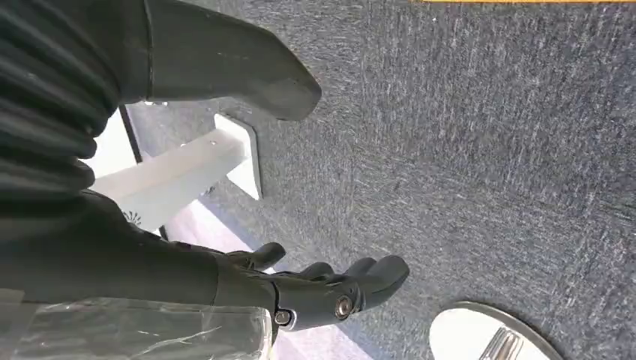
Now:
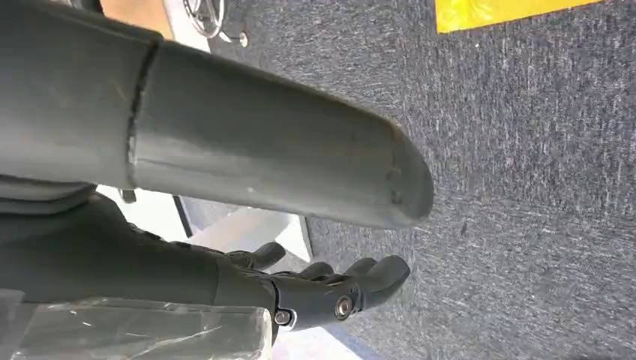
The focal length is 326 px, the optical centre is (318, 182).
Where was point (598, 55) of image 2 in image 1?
[525, 52]
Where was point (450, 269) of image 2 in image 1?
[380, 220]
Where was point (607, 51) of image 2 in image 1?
[533, 50]
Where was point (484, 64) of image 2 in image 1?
[437, 39]
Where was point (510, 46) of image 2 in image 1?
[461, 26]
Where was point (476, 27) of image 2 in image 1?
[437, 1]
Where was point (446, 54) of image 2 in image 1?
[407, 21]
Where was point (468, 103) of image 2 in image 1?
[418, 73]
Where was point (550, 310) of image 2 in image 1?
[451, 260]
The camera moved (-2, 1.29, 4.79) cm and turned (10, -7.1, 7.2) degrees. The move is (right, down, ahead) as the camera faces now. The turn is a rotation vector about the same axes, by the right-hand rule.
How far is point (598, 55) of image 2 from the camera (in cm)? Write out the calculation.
In image 1: (525, 52)
Lens distortion: small
Without the rotation = (525, 52) rotated by (-10, 7.1, -7.2) degrees = (556, 79)
Shift in x = 556 - 598 = -42 px
Pixels from centre = 556 - 318 = 238 px
Depth = (focal length * move right - pixels from centre * move ahead) / shift = (326 * (-2) - 238 * 4.79) / (-42) = (-652 - 1140.02) / (-42) = -1792.02 / (-42) = 42.7 cm
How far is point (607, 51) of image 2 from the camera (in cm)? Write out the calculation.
In image 1: (533, 50)
Lens distortion: small
Without the rotation = (533, 50) rotated by (-10, 7.1, -7.2) degrees = (564, 75)
Shift in x = 564 - 607 = -43 px
Pixels from centre = 564 - 318 = 246 px
Depth = (focal length * move right - pixels from centre * move ahead) / shift = (326 * (-2) - 246 * 4.79) / (-43) = (-652 - 1178.34) / (-43) = -1830.34 / (-43) = 42.6 cm
